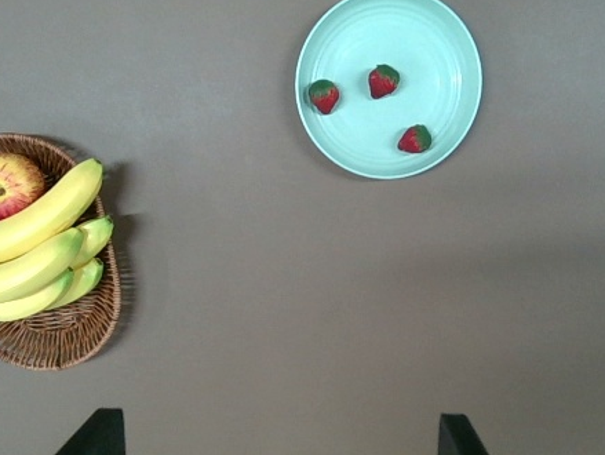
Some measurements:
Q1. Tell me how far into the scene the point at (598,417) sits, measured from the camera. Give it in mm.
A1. ~648 millimeters

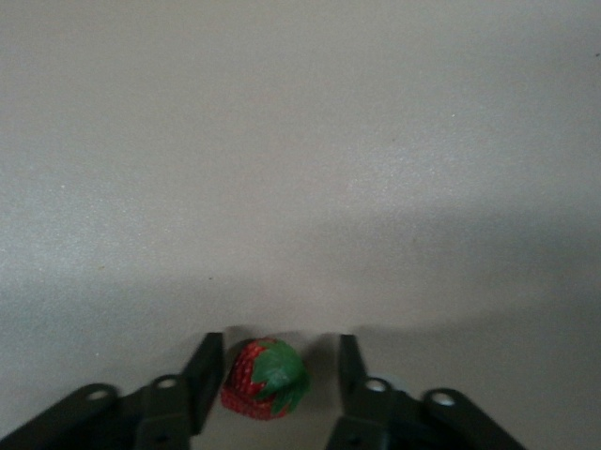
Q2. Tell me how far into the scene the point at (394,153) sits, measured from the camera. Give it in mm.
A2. ~170 millimeters

